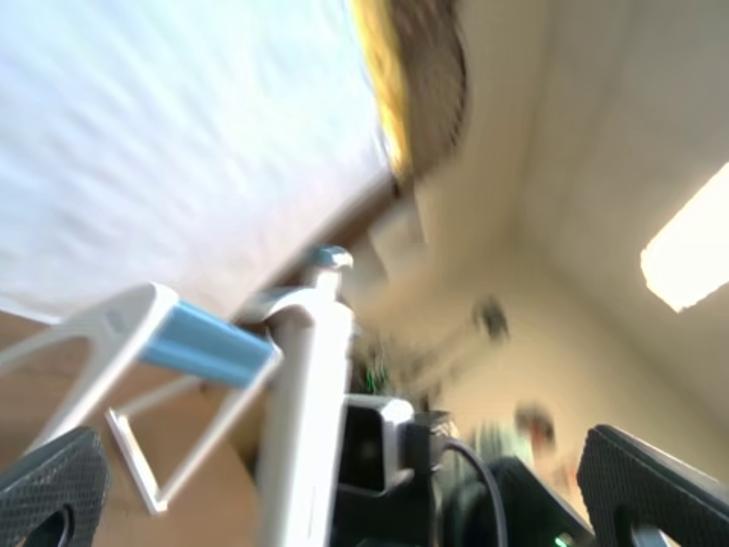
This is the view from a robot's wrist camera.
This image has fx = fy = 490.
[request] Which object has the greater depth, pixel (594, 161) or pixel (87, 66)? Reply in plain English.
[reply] Ranking pixel (594, 161) and pixel (87, 66) by depth, the farther comes out as pixel (594, 161).
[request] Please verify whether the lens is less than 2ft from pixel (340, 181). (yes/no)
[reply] No
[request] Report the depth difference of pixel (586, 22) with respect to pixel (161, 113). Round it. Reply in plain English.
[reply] From the camera, pixel (586, 22) is more distant than pixel (161, 113) by 7ft.
